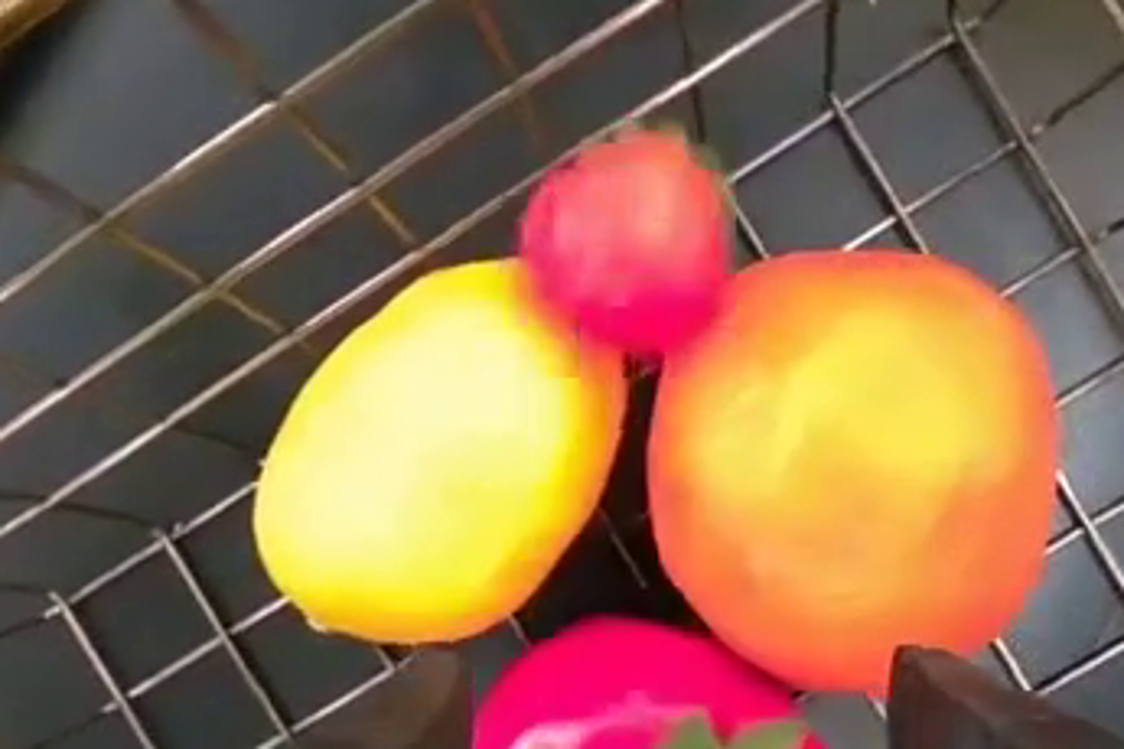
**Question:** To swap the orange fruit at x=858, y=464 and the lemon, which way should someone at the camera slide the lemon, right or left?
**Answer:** right

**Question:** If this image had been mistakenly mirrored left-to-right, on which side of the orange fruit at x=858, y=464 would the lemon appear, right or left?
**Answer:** right

